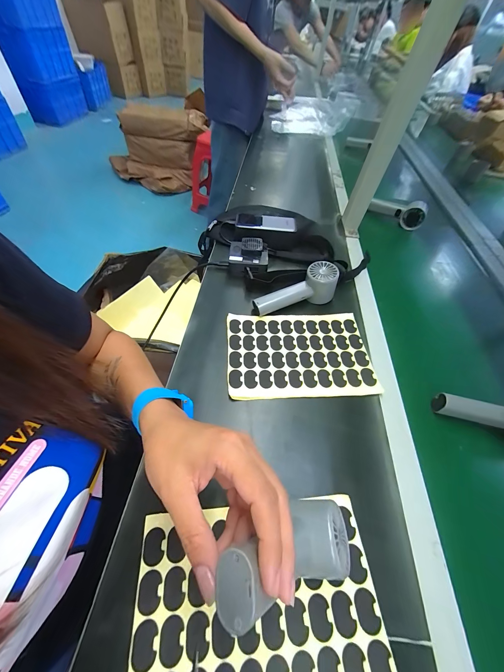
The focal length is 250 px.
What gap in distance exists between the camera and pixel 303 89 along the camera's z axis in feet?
4.325

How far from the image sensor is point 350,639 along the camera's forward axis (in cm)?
21.6

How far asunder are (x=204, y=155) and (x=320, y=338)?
1794 mm

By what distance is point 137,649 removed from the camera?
8.12 inches

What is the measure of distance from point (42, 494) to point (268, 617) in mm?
219

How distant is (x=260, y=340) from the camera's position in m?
0.405

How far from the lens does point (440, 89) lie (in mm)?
1856

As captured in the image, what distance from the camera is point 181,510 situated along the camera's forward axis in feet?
0.505

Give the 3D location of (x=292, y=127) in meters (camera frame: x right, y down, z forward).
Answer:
(0.198, -1.016, 1.207)

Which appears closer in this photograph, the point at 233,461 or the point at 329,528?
the point at 233,461

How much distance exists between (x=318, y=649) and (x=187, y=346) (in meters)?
0.348

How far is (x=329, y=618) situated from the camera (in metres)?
0.224

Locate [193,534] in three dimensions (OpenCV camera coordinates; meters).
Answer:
(-0.035, 0.118, 0.146)

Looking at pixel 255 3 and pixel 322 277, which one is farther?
pixel 255 3

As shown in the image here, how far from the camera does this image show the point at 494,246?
649 millimetres

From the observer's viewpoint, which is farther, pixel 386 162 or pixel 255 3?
pixel 255 3

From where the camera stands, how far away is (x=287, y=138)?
1025 millimetres

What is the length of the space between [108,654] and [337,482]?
0.255 metres

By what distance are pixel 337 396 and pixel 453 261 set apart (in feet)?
2.020

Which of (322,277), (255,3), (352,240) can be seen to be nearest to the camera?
(322,277)

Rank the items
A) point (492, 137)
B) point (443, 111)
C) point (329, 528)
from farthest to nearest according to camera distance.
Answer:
1. point (443, 111)
2. point (492, 137)
3. point (329, 528)

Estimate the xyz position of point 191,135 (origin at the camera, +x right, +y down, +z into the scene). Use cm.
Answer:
(-48.0, -159.0, 195.7)

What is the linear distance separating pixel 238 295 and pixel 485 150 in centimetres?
143.1
